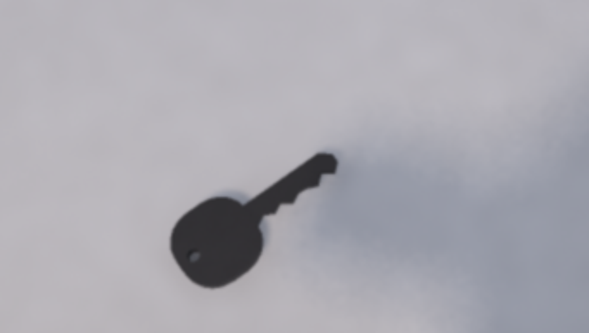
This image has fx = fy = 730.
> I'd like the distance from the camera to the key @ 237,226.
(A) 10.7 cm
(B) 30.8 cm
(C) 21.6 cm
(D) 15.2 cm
(C)
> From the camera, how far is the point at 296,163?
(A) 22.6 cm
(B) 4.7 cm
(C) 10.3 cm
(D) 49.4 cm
(A)
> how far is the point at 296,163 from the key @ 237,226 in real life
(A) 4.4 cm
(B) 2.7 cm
(B)
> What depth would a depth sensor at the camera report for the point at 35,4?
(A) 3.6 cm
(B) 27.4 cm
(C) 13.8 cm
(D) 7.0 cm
(B)
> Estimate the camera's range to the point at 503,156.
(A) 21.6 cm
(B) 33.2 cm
(A)
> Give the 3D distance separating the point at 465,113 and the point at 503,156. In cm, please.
1.8 cm
